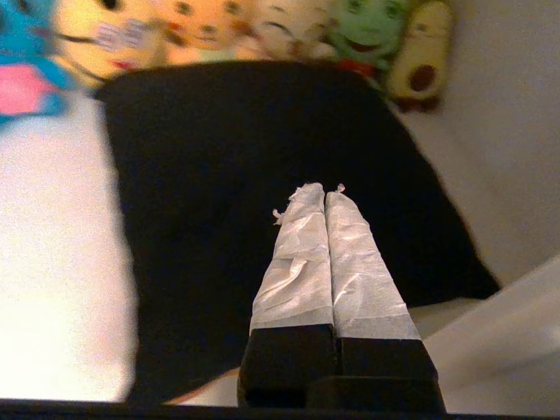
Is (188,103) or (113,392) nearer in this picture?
(113,392)

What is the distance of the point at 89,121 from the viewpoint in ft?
1.832

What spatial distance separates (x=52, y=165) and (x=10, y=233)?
4.32 inches

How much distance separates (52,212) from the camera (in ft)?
1.504

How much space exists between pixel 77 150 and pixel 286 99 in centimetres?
29.7

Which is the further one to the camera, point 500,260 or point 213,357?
point 500,260

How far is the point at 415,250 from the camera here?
0.448 metres

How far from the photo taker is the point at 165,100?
496mm

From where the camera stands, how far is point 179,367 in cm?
31.2

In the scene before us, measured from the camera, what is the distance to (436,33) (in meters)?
0.640

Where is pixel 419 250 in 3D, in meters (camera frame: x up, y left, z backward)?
(-0.049, -0.167, -0.450)

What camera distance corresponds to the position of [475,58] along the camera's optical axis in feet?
2.079

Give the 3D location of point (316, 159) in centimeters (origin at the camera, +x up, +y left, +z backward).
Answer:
(6.4, -4.7, -48.2)

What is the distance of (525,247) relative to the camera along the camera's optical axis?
584 mm

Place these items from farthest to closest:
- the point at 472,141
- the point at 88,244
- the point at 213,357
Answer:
the point at 472,141, the point at 88,244, the point at 213,357

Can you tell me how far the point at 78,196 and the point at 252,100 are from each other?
25.7cm

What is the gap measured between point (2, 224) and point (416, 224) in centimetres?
48.9

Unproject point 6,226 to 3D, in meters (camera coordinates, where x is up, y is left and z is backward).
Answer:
(-0.019, 0.313, -0.433)

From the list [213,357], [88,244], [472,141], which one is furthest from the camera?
[472,141]

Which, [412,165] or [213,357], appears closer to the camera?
[213,357]

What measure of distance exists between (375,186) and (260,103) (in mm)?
191

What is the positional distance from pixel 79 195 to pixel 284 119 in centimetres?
28.0

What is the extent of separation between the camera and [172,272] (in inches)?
14.18
